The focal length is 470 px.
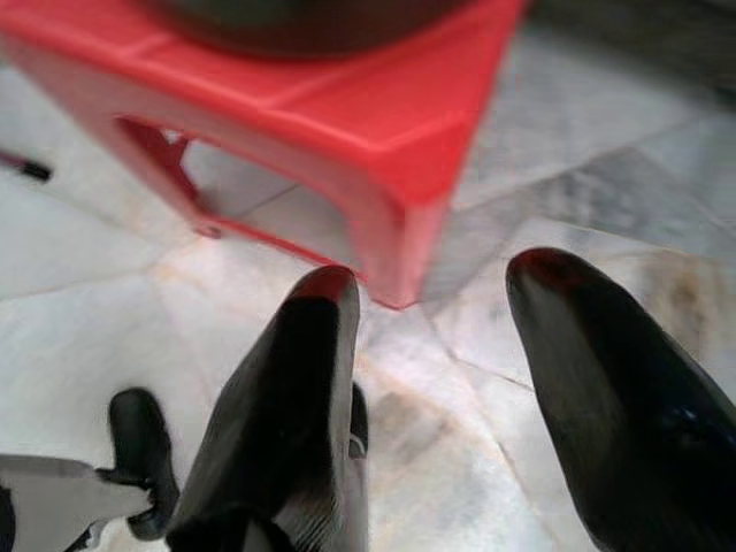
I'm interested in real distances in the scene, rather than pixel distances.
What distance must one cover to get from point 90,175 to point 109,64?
53.1cm

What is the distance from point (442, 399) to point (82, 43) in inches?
21.73

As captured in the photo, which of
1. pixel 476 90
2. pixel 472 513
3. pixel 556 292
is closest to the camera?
pixel 556 292

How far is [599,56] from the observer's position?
29.26 inches

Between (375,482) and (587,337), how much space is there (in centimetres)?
61.6

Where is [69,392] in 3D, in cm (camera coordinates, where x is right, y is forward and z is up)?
(-41.1, 63.3, -16.8)

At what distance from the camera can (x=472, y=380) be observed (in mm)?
632

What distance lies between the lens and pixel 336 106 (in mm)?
202

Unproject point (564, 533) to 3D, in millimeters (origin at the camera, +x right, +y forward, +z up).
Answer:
(258, 613, -348)

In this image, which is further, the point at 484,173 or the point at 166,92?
the point at 484,173

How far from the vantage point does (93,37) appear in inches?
8.40

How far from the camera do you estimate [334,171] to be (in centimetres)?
21.8

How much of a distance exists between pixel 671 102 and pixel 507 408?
21.62 inches

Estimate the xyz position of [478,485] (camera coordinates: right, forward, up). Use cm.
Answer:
(14.6, 61.8, -28.8)

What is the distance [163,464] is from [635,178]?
2.441 ft

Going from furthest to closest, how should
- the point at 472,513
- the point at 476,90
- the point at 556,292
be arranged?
1. the point at 472,513
2. the point at 476,90
3. the point at 556,292

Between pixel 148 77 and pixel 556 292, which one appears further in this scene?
pixel 148 77

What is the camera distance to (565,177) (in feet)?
2.194

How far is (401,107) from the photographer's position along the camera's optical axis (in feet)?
0.661

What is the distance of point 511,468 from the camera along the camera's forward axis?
620 mm

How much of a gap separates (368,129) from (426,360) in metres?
0.476

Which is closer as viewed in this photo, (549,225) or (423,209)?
(423,209)

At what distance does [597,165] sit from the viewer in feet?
2.221
